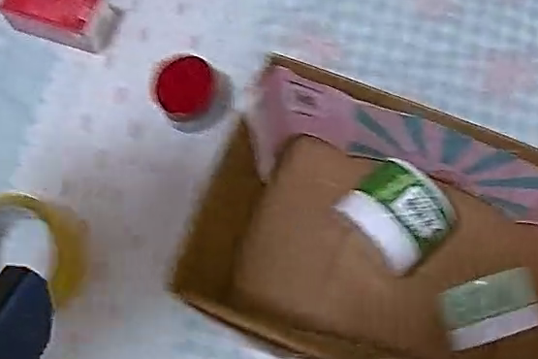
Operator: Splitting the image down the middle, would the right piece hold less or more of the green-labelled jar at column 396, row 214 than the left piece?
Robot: More
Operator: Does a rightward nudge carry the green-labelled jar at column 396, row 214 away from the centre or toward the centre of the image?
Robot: Away from the centre
